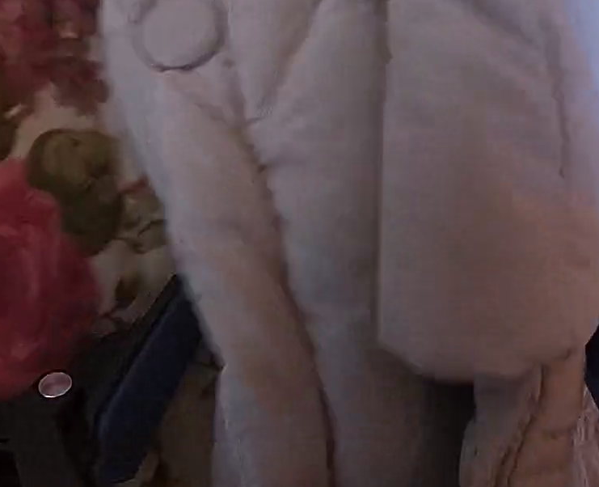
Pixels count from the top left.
| pale pink quilted puffer jacket position in the image | 352,113 |
